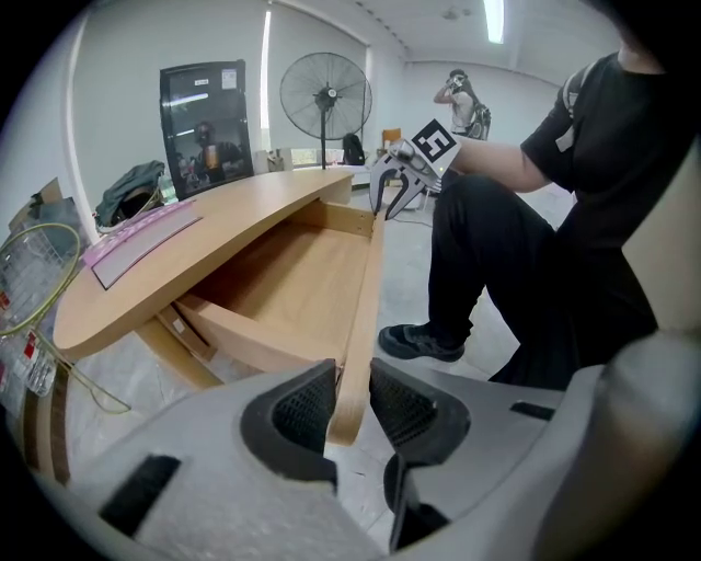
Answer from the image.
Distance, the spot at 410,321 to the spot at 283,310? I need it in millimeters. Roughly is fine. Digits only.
572
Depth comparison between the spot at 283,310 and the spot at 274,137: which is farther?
spot at 274,137
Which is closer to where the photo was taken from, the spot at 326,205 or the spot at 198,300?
spot at 198,300
